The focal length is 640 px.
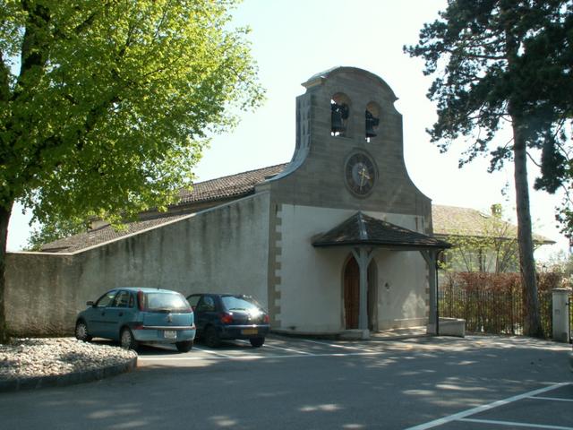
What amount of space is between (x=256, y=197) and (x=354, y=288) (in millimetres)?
5728

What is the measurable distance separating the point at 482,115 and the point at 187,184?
10812mm

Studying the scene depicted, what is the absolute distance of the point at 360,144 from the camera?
25250 millimetres

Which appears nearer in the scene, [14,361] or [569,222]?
[14,361]

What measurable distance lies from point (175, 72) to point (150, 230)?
736cm

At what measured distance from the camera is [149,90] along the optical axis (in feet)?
42.8

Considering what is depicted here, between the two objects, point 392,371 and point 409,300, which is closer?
point 392,371

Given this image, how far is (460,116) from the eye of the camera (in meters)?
21.9

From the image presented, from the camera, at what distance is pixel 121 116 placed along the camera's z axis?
1322cm

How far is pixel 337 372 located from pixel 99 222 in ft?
104

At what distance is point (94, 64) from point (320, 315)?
13986 mm

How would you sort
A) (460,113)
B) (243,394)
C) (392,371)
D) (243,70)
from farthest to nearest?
(460,113) → (243,70) → (392,371) → (243,394)

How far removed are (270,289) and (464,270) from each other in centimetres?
2518

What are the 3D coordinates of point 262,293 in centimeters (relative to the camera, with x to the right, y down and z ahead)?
(-81, 268, 2203)

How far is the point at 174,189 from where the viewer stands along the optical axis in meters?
15.5

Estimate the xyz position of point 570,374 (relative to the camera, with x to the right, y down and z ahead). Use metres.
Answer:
(5.84, 3.29, 13.22)

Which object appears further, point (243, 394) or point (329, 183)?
point (329, 183)

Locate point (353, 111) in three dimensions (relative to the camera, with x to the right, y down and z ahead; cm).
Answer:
(261, -404, 2514)

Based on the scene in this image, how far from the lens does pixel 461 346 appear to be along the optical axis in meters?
20.3

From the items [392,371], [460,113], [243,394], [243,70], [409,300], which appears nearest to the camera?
[243,394]

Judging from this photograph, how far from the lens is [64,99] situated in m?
12.4

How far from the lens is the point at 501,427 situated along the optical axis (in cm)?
762

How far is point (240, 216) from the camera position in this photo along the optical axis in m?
21.8
